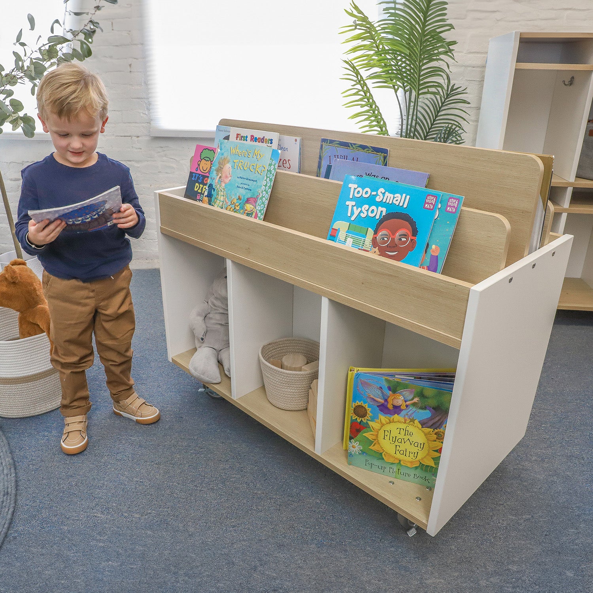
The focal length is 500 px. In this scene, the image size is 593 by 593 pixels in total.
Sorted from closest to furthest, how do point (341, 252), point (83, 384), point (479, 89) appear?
1. point (341, 252)
2. point (83, 384)
3. point (479, 89)

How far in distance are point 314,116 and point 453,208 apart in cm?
190

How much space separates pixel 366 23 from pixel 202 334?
59.2 inches

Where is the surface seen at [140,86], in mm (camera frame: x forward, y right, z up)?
(2635, -820, 1102)

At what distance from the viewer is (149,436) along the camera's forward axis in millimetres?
1617

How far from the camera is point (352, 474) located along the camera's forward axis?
125 centimetres

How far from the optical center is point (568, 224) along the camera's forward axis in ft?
8.44

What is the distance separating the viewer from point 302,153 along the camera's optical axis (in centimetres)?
140

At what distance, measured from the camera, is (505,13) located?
2.32 m

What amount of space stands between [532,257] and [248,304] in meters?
0.79

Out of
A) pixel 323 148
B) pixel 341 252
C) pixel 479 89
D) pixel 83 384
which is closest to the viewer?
pixel 341 252

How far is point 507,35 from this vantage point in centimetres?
202

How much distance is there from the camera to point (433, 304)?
95 centimetres

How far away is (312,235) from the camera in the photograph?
1.27 metres

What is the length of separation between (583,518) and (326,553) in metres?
0.69

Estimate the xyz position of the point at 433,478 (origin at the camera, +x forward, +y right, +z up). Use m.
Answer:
(1.20, 0.33, -0.44)

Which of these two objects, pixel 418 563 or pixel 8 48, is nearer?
pixel 418 563

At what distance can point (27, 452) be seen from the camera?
1.54 m

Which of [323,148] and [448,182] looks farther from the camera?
[323,148]

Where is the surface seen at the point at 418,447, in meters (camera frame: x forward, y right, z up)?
(1.19, 0.29, -0.36)

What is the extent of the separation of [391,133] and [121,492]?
7.23ft

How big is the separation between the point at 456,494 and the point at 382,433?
0.69 feet

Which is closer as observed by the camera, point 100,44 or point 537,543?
point 537,543
